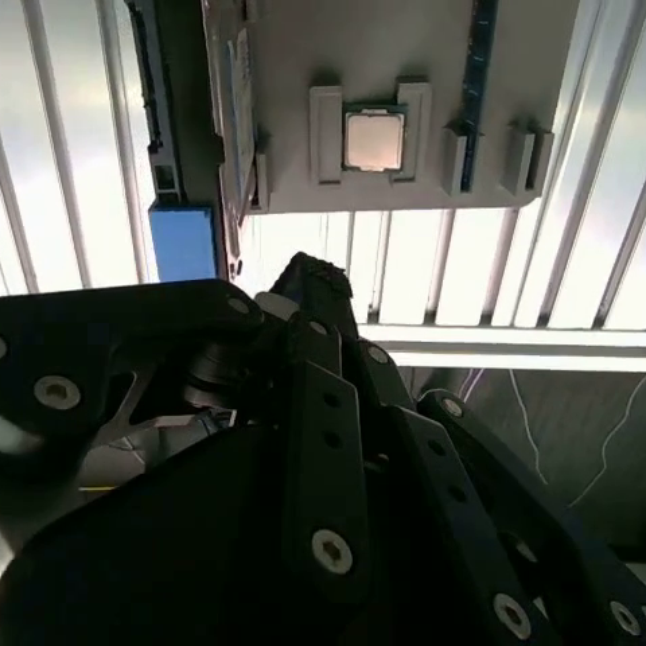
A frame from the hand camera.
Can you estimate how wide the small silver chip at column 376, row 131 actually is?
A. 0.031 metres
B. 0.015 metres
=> A
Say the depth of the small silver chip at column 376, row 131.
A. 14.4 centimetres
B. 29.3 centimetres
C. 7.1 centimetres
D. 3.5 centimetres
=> B
